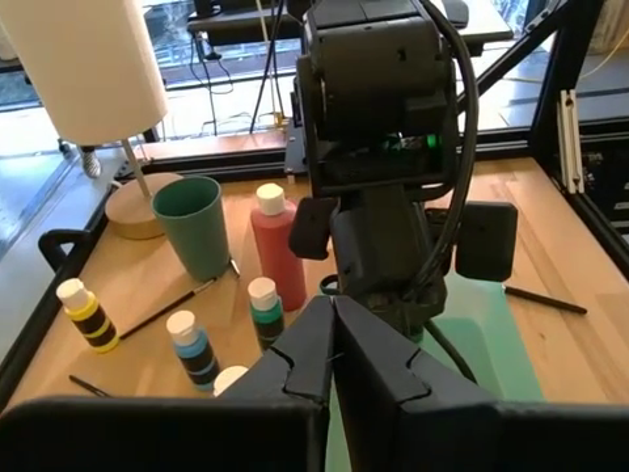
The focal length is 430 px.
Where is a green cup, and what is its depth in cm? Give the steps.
Position in the image: (188, 201)
Endpoints: (177, 181), (223, 271)
Size in pixels = √((223 − 177)² + (271 − 181)²) = 101 px
True size ≈ 13.1 cm
Depth = focal length × true size / size in pixels = 430 × 13.1 / 101 = 55.8 cm
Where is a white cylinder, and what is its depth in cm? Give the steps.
Position in the image: (80, 39)
Endpoints: (31, 77), (150, 42)
Size in pixels = √((150 − 31)² + (77 − 42)²) = 124 px
True size ≈ 14.7 cm
Depth = focal length × true size / size in pixels = 430 × 14.7 / 124 = 51.0 cm
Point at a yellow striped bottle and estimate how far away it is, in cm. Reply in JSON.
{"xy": [85, 314], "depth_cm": 46.3}
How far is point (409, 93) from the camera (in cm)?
21.2
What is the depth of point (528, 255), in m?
0.539
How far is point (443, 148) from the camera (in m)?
0.227
